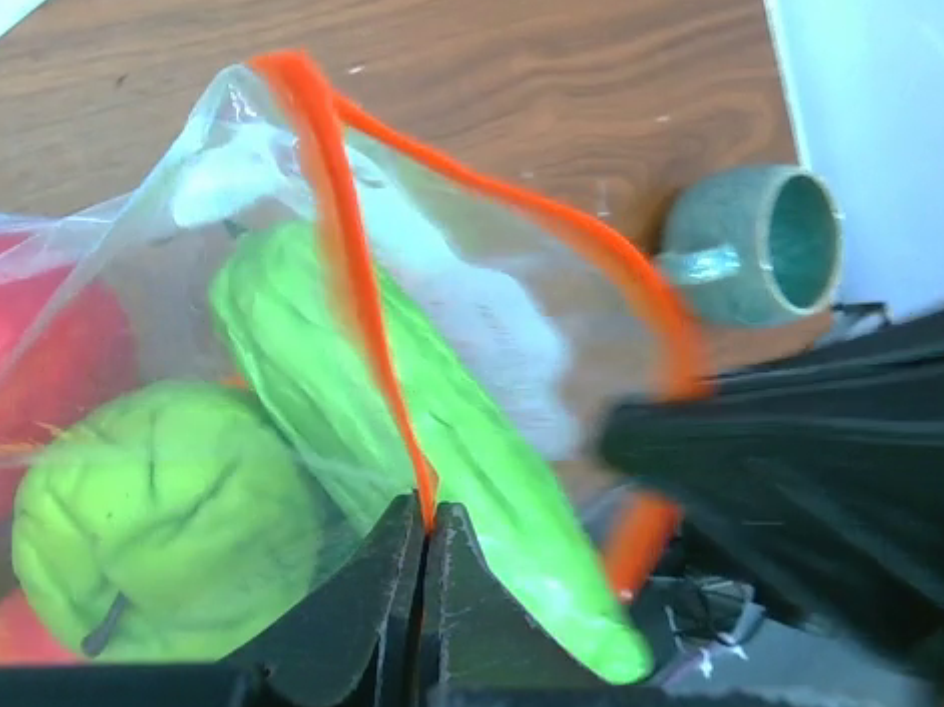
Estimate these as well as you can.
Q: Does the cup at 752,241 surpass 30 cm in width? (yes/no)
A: no
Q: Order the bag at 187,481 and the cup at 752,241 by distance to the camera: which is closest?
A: the bag
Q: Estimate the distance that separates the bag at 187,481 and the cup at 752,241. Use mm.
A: 379 mm
